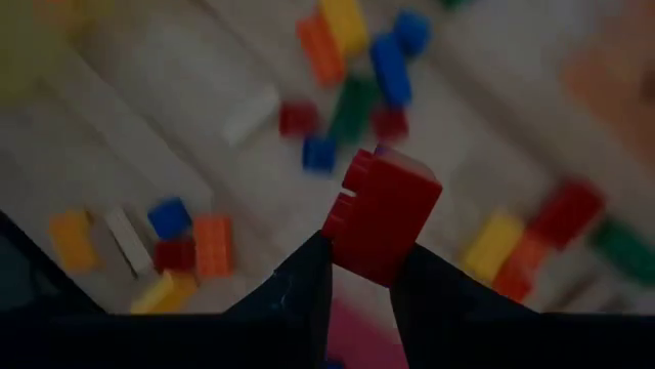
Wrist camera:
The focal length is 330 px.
[request] Which direction should the red block located at (576, 204) be nudged, left or right, to bring it sideways toward the small blue brick located at (169, 216) in the picture?
[reply] left
[request] Starting your eye at the orange block located at (312, 30) in the image and moving it to the small blue brick located at (169, 216), does your gaze move left or right?
[reply] left
[request] Does nudging the red block located at (576, 204) toward the right edge of the picture mean closing in on the yellow brick located at (340, 24) sideways?
[reply] no
